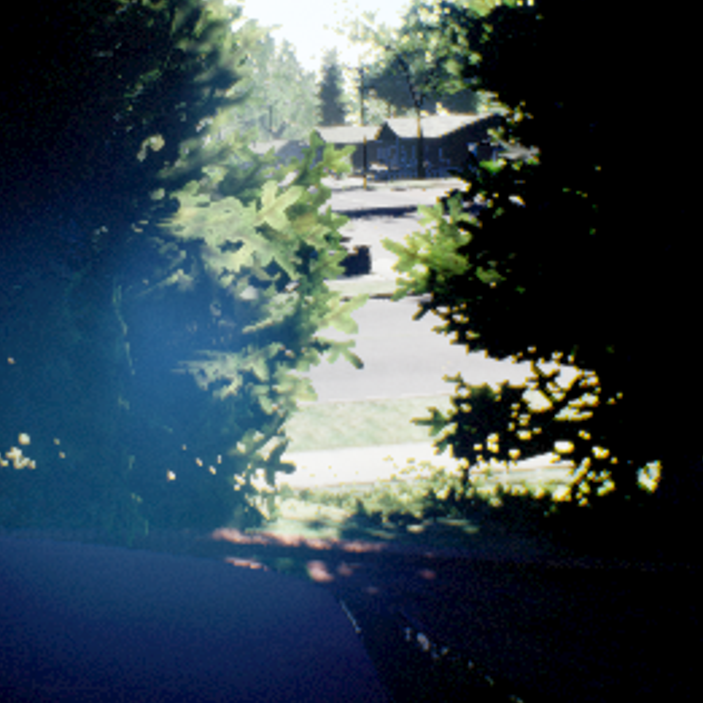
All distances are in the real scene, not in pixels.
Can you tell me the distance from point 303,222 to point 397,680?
15.2 feet

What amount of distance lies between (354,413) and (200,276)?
246 inches

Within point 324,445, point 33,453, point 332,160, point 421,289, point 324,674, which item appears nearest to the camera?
point 324,674

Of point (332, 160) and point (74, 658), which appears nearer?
point (74, 658)

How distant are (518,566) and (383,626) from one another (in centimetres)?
441

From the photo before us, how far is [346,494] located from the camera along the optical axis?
32.4ft

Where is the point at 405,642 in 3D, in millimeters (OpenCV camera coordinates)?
(144, 922, 3066)

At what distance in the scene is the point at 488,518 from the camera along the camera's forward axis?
8.70 metres

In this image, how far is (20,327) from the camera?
5.62m

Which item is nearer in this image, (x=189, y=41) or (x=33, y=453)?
(x=189, y=41)

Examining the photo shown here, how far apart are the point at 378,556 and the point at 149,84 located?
179 inches

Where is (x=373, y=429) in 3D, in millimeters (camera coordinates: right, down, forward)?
(198, 965, 11984)

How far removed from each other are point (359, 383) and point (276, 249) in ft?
28.6

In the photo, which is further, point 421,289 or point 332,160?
point 421,289

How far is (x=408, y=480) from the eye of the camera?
10.3 metres

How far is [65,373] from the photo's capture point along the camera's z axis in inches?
231

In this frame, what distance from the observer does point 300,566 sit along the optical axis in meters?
6.77

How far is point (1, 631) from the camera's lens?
2.31 m

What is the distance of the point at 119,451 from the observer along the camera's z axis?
6453 millimetres

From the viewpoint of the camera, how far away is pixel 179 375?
707 cm

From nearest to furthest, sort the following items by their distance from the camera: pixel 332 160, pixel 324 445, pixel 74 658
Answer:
pixel 74 658
pixel 332 160
pixel 324 445

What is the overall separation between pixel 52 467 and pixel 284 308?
262 centimetres

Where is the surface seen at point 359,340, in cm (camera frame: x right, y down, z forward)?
(5, -30, 1763)
